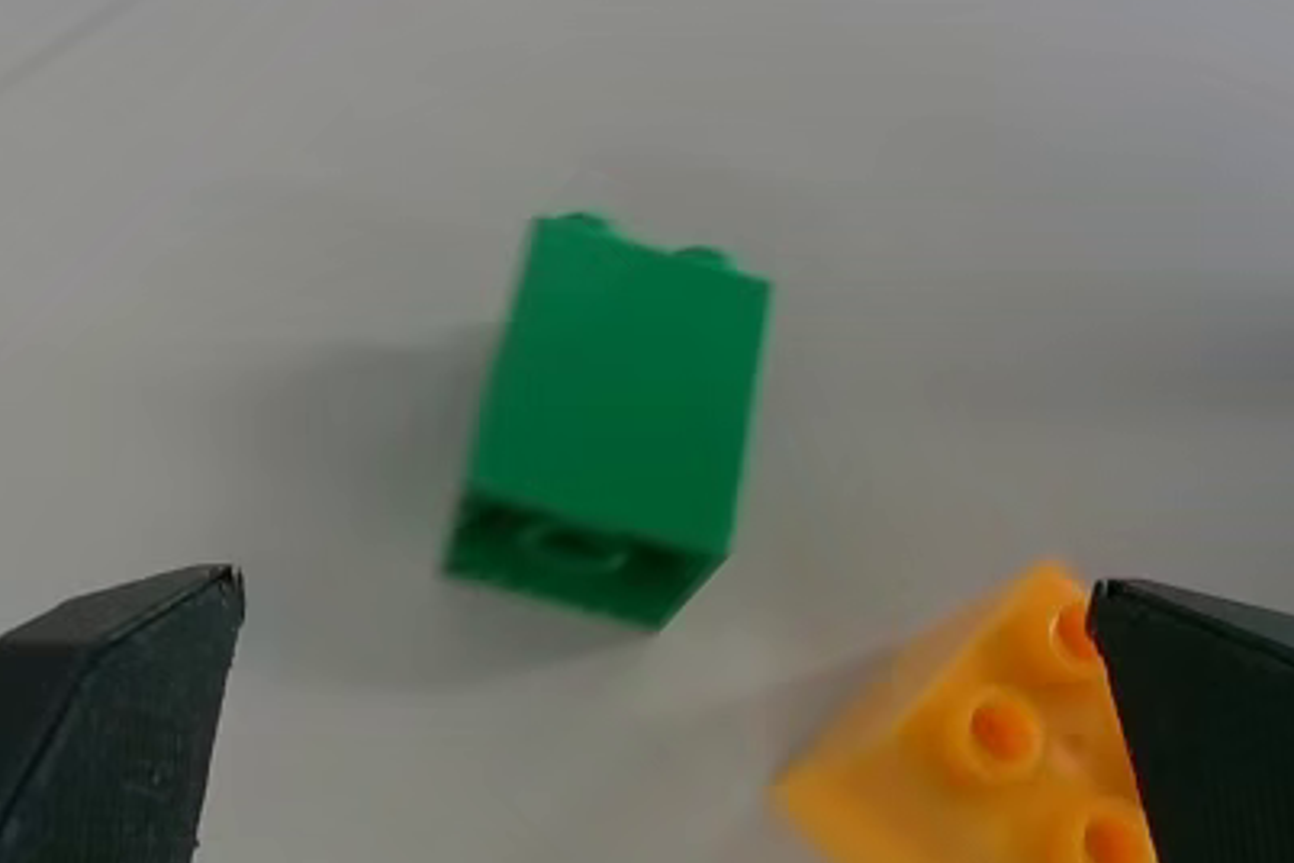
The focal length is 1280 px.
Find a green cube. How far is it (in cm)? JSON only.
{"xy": [616, 426], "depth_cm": 14.7}
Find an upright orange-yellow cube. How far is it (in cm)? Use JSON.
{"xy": [993, 774], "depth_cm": 13.1}
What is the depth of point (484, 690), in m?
0.161
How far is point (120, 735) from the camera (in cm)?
7.6
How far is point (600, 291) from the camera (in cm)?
15.4
